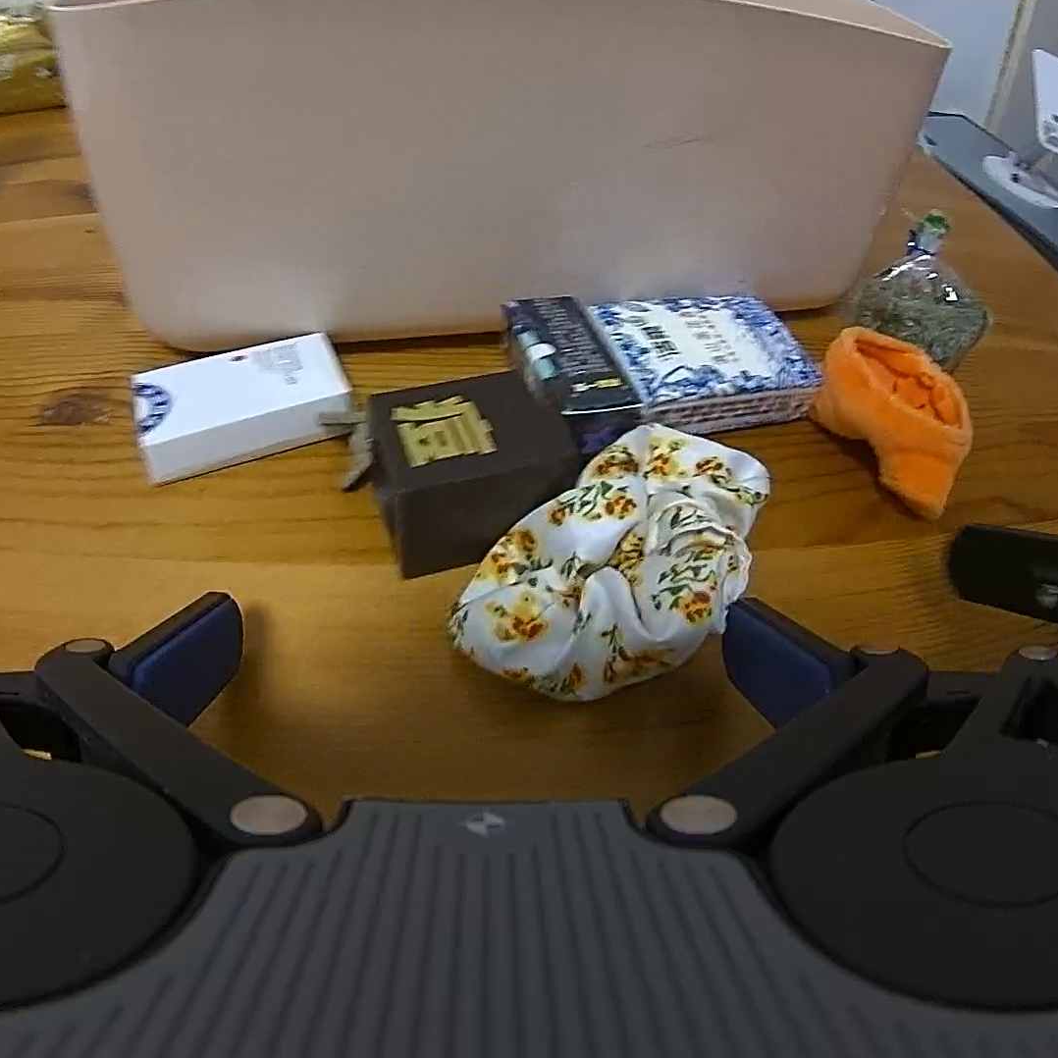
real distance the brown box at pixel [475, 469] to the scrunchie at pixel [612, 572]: 3.7 centimetres
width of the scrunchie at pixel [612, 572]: 4.5 centimetres
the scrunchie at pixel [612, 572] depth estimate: 14.6 centimetres
